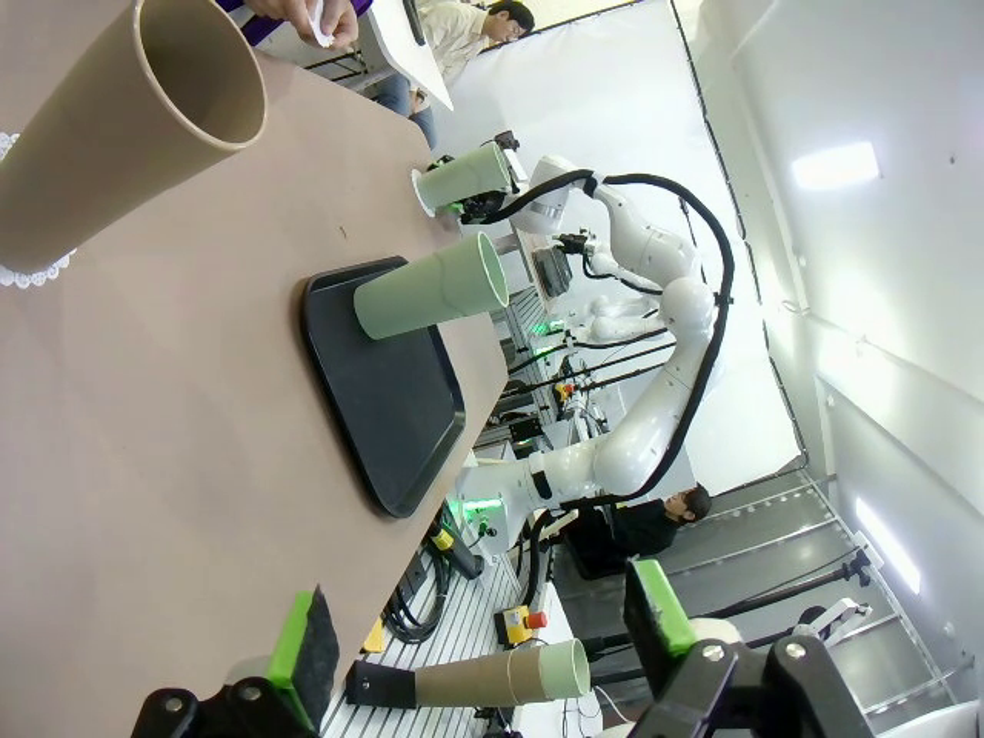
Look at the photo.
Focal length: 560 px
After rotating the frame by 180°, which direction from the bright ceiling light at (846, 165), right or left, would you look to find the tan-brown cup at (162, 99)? Right.
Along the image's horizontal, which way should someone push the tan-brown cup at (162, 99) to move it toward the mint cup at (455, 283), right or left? Right.
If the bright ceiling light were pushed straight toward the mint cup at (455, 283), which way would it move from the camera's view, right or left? Left.
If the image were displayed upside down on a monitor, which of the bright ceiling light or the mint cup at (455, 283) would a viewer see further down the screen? The bright ceiling light.
